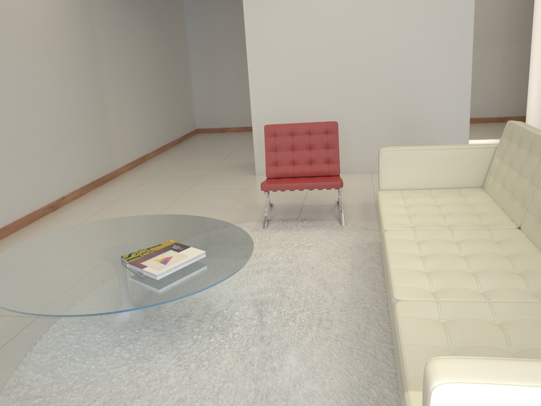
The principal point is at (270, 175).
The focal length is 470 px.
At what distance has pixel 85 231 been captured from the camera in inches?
121

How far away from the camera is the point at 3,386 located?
2.24m

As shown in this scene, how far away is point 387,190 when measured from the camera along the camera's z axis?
3426 millimetres

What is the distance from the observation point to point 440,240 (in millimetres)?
2490

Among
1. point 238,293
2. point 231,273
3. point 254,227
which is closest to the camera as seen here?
point 231,273

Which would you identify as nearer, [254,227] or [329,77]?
[254,227]

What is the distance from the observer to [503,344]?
1621 mm

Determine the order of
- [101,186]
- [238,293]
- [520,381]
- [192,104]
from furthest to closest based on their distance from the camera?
[192,104] → [101,186] → [238,293] → [520,381]

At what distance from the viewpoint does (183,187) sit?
551 cm

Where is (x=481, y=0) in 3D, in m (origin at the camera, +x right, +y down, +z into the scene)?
(3.58, -2.98, 7.96)

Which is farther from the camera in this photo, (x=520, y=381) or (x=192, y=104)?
(x=192, y=104)

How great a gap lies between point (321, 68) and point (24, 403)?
4305 mm

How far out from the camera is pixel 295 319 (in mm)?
2623

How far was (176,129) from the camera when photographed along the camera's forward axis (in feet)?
27.4

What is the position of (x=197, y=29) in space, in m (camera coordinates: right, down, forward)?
(-1.39, -2.78, 8.92)

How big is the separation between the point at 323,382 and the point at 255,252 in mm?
1506

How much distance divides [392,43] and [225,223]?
10.5 feet

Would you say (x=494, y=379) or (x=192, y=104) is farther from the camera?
(x=192, y=104)

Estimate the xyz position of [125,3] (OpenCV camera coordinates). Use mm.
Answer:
(-2045, -2416, 6596)

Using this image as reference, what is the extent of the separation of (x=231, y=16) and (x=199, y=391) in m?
7.73

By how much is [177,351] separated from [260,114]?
3625 mm

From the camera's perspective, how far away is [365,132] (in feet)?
17.9

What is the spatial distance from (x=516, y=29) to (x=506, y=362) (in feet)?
27.4
